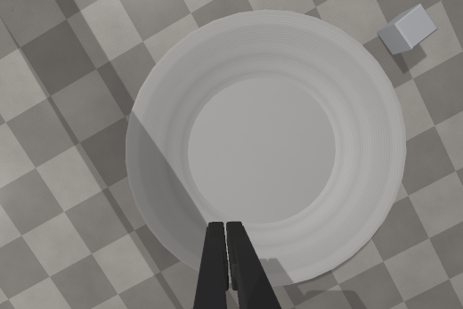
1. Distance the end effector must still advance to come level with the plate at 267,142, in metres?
0.093m
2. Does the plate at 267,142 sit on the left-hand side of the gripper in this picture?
no
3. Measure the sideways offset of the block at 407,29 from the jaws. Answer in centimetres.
right: 12.6cm
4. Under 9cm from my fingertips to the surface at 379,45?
no
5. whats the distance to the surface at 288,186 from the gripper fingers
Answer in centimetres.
10.8cm
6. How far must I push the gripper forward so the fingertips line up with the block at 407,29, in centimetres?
7.4cm
